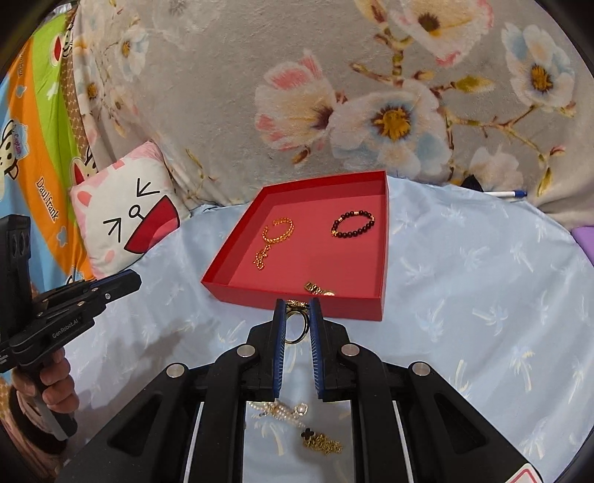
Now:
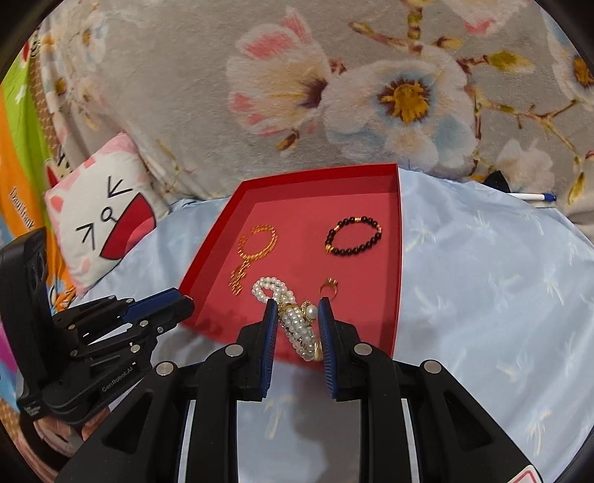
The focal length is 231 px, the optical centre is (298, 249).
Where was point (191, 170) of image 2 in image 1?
[215, 178]
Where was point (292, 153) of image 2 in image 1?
[304, 165]
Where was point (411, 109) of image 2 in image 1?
[397, 129]
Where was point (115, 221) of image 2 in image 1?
[142, 218]
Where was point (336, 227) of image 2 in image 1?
[340, 219]
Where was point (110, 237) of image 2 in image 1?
[136, 232]
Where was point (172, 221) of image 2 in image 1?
[196, 221]
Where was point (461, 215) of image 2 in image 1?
[437, 207]
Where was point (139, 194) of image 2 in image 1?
[166, 196]
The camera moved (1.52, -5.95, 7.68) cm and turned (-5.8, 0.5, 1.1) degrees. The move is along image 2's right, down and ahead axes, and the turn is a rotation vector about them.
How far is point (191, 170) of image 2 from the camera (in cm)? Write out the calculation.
Match in image 1: (215, 178)
Lens distortion: too large to triangulate
Depth by eye ≈ 46.0 cm
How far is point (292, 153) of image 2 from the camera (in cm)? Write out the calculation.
Match in image 1: (304, 165)
Lens distortion: too large to triangulate
Depth by eye ≈ 36.6 cm
